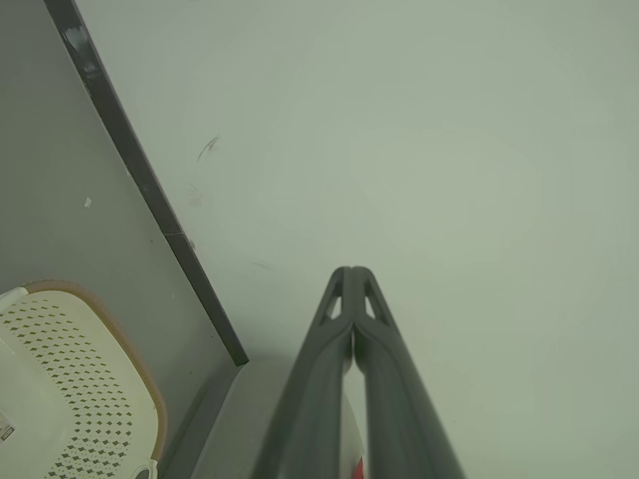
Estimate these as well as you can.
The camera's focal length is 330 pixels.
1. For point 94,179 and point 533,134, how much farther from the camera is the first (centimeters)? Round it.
12 cm
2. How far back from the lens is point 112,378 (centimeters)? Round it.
45 cm
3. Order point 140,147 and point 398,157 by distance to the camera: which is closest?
point 398,157
